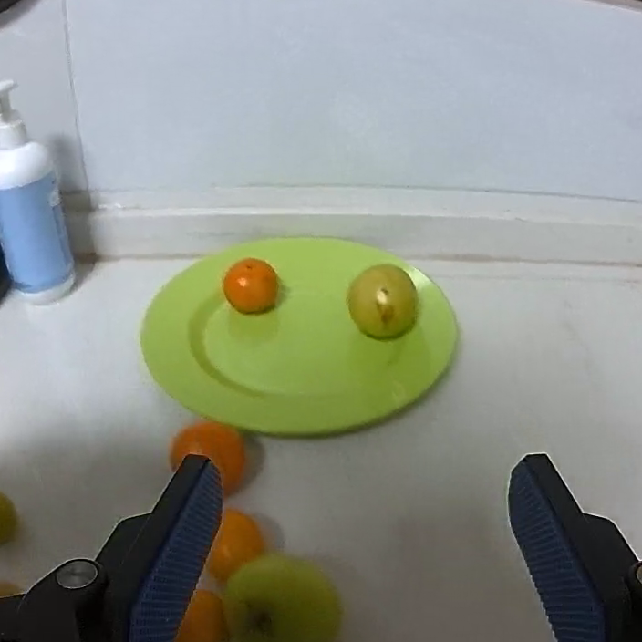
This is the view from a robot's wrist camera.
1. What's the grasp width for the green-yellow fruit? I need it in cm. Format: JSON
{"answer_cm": 5}
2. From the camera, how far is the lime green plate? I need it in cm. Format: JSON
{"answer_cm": 35}
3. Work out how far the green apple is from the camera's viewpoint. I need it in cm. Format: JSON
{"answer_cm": 20}
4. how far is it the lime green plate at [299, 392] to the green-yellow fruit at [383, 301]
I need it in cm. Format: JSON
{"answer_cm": 8}
